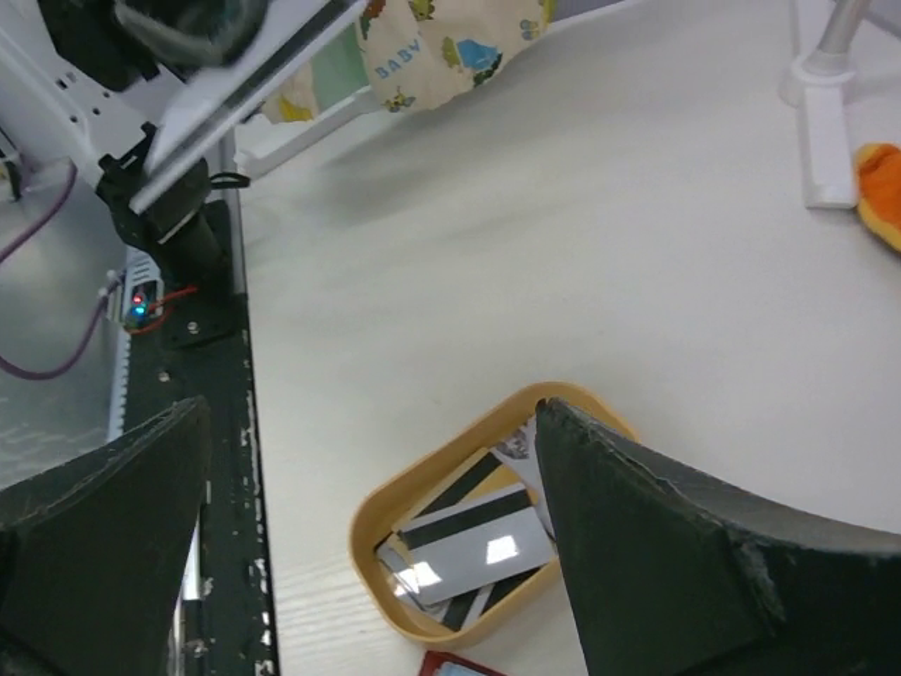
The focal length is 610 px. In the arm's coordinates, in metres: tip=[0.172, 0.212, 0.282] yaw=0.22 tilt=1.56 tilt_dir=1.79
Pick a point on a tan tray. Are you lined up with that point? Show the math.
Tan tray: pixel (390, 500)
Going straight down, the gripper lands at: (458, 637)
Error right in the picture ≈ -0.038 m
Error up in the picture ≈ 0.086 m
Picture right, in the arm's axes = (cos(yaw), sin(yaw)) = (cos(0.22), sin(0.22)) = (0.976, 0.218)
Picture up, in the arm's axes = (-sin(yaw), cos(yaw)) = (-0.218, 0.976)
Move = error right × picture right + error up × picture up = -0.038 × (0.976, 0.218) + 0.086 × (-0.218, 0.976) = (-0.056, 0.076) m
New position = tip + move = (0.172, 0.212) + (-0.056, 0.076) = (0.116, 0.288) m
Distance to move = √((-0.056)² + 0.076²) = 0.094 m
Lined up (within 0.02 m)? 0.094 ≥ 0.02, so no
